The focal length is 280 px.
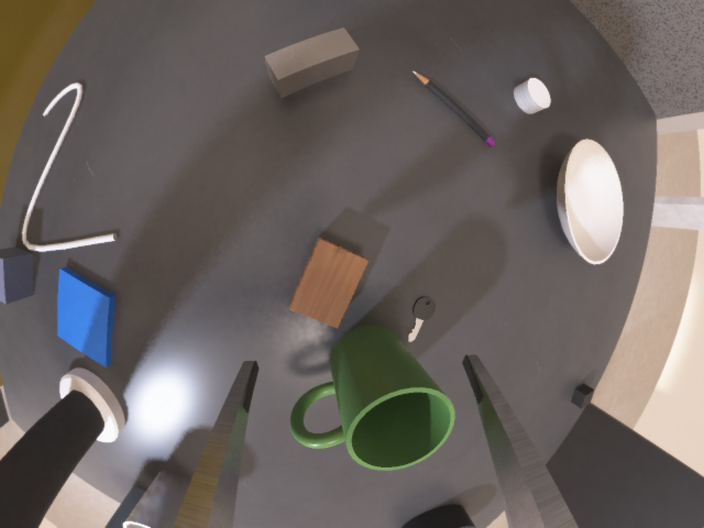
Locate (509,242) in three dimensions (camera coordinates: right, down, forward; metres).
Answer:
(0.152, -0.021, 0.240)

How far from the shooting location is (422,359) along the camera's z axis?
24.1 centimetres

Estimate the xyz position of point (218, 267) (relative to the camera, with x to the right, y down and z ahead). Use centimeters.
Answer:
(-10.4, 0.3, 20.2)

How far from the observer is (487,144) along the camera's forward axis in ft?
0.724

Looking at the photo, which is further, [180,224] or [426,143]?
[426,143]

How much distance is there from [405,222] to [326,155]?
0.269 ft

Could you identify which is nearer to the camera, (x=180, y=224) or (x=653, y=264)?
(x=180, y=224)

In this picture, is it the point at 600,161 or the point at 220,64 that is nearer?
the point at 220,64

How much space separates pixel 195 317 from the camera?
0.203 metres

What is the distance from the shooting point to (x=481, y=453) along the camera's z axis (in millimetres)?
280

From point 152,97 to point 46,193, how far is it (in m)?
0.158

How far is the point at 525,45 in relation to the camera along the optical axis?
216mm

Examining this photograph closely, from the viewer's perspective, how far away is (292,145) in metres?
0.198

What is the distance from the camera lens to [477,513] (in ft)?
1.028

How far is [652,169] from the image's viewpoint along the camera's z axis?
28.7cm

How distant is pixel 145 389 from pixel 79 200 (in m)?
0.192

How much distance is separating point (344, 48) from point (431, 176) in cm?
12.4
